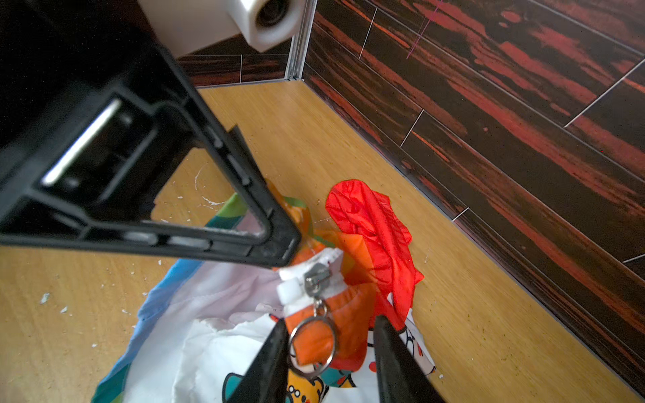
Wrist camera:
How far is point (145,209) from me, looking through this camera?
~8.4 centimetres.
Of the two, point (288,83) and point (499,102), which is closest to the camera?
Point (499,102).
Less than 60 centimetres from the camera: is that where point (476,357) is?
Yes.
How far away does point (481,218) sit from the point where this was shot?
~54.6 centimetres.
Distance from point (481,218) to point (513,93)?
~26.3 centimetres.
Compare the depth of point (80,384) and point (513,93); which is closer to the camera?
Point (80,384).
